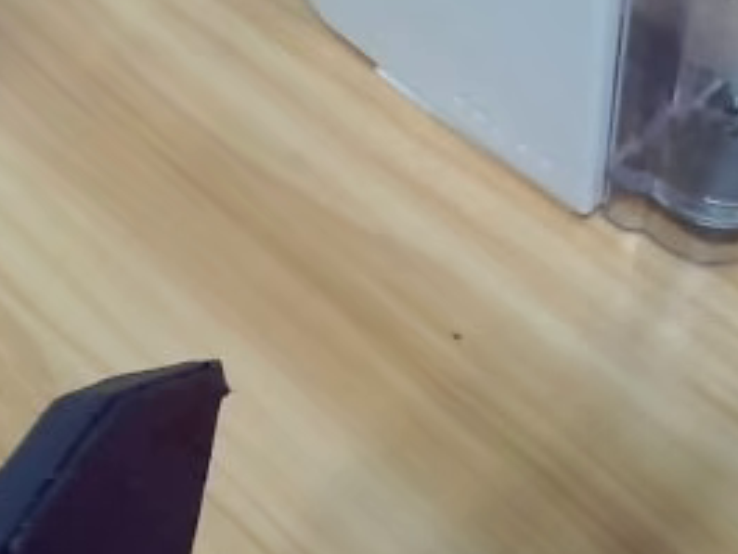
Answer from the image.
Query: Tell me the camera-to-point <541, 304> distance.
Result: Approx. 32.3 centimeters.
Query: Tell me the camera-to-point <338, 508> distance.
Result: Approx. 29.4 centimeters.
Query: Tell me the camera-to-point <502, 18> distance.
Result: Approx. 29.4 centimeters.
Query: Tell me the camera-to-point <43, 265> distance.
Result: Approx. 37.5 centimeters.
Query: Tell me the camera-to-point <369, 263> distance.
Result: Approx. 34.8 centimeters.
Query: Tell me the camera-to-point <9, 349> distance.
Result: Approx. 35.5 centimeters.
